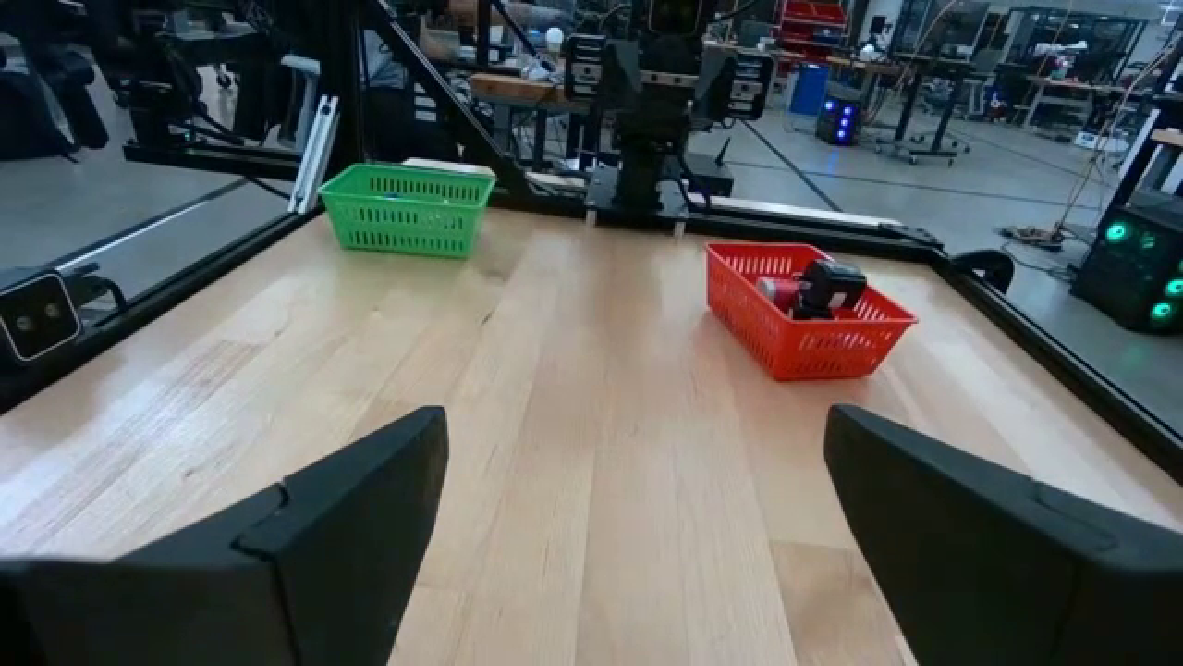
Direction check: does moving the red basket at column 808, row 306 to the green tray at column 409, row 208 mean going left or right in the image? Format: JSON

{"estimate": "left"}

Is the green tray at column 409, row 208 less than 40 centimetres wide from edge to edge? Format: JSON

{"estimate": true}

